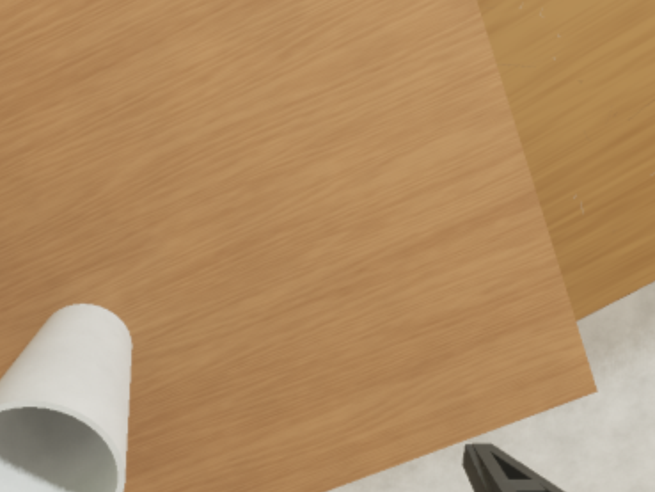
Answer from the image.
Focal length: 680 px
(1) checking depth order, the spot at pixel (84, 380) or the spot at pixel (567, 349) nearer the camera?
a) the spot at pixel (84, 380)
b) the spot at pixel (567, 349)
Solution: a) the spot at pixel (84, 380)
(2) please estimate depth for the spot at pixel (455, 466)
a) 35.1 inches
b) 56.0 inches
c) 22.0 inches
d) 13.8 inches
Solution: b) 56.0 inches
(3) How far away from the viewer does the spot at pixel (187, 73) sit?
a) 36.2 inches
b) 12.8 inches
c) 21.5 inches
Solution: b) 12.8 inches
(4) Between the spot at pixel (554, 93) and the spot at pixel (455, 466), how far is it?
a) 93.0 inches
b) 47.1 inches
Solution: b) 47.1 inches
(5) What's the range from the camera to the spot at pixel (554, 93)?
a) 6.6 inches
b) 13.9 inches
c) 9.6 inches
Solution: b) 13.9 inches
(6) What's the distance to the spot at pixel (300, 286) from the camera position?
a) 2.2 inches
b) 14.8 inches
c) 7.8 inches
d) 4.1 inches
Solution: b) 14.8 inches
